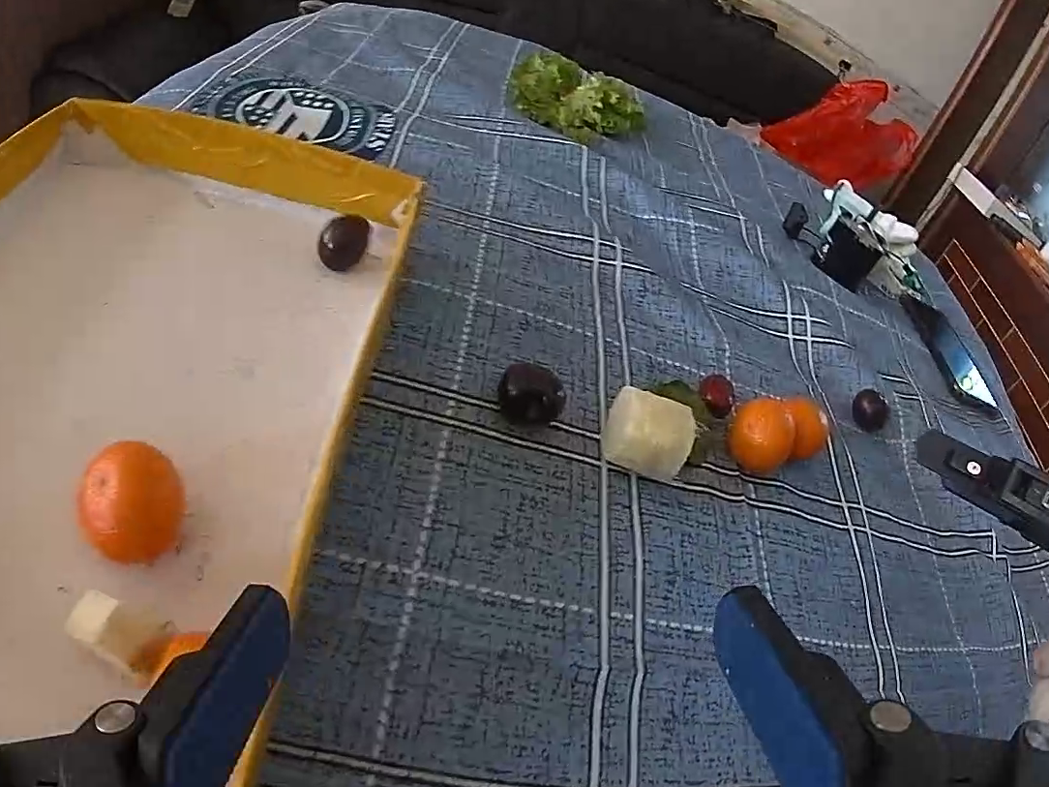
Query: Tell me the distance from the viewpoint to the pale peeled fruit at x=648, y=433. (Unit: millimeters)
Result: The depth is 240 mm.
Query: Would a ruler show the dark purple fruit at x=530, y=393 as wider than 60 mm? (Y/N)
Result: N
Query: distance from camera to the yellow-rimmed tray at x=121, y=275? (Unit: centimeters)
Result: That's 22.7 cm.
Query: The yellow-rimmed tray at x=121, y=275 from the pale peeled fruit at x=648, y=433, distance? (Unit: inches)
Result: Somewhere around 9.7 in.
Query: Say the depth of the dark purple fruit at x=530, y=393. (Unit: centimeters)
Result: It's about 24.5 cm away.
